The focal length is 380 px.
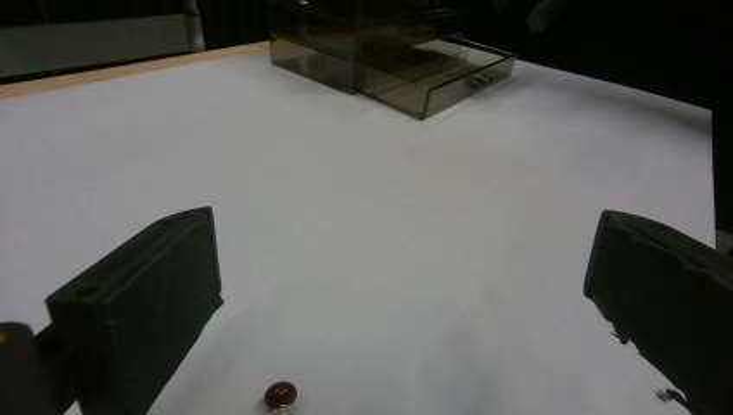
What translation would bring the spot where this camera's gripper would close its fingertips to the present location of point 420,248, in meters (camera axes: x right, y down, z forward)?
(0.021, 0.015, 0.101)

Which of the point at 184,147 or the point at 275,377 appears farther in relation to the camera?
the point at 184,147

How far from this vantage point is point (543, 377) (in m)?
0.158

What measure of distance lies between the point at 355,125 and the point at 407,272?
0.178 m

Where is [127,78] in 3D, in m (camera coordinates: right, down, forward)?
(-0.244, -0.132, 0.379)

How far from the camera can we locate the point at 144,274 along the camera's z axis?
0.206 ft

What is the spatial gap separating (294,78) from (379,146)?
0.172 metres

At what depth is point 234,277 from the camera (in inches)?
7.25

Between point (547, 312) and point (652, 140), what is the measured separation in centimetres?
29.2

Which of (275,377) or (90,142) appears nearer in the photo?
(275,377)

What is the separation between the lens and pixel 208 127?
1.012 ft

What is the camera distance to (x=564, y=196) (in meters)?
0.272

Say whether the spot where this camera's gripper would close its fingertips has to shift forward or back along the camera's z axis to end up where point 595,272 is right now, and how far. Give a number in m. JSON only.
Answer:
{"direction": "back", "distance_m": 0.025}

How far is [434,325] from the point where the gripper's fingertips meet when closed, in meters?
0.079

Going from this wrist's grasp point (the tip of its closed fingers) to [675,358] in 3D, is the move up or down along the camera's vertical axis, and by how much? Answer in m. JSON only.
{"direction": "down", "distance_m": 0.021}

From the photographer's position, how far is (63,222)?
0.671 feet

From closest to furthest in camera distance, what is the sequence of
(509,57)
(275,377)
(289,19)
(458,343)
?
(275,377), (458,343), (289,19), (509,57)

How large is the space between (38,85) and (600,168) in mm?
509

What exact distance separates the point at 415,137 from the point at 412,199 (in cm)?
9.5

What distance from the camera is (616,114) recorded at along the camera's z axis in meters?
0.419

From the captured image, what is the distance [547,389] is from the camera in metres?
0.154

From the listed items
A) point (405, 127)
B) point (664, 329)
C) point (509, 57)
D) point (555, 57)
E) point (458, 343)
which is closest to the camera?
point (664, 329)

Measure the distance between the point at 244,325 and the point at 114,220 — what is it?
0.356 feet

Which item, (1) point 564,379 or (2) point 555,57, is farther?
(2) point 555,57

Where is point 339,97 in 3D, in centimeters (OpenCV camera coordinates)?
(-2.8, -11.3, 38.6)

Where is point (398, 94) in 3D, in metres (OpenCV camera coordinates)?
(0.031, -0.111, 0.366)

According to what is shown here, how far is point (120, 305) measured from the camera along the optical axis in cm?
5.7
